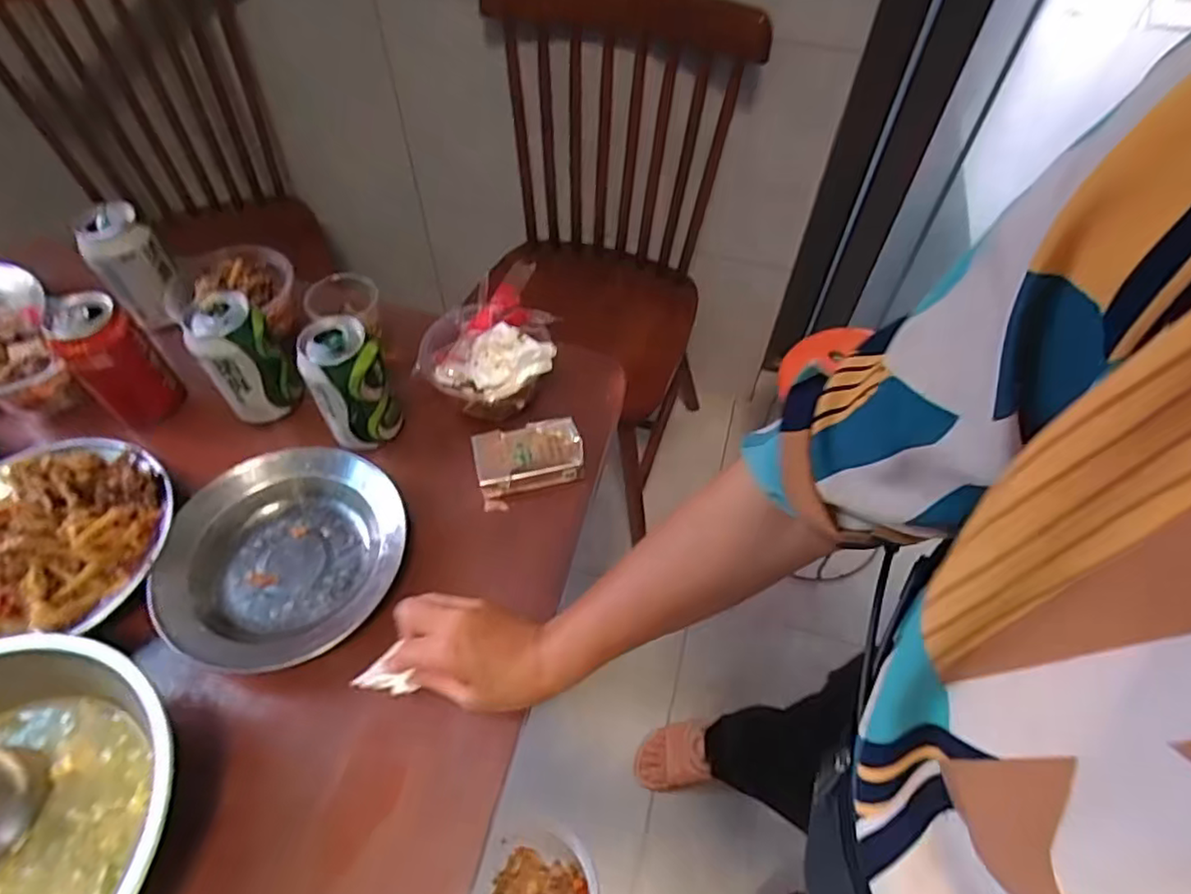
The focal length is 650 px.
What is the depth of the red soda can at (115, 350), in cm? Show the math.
Opposite edges: (58, 296), (164, 419)
Real size ≈ 14.7 cm
Size in pixels = √((164 − 58)² + (419 − 296)²) = 162 px
Distance from the camera = focal length × real size / size in pixels = 650 × 14.7 / 162 = 59.0 cm
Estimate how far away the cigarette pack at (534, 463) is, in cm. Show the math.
Opposite edges: (475, 469), (583, 445)
Real size ≈ 10.1 cm
Size in pixels = √((583 − 475)² + (469 − 445)²) = 111 px
Distance from the camera = focal length × real size / size in pixels = 650 × 10.1 / 111 = 59.1 cm
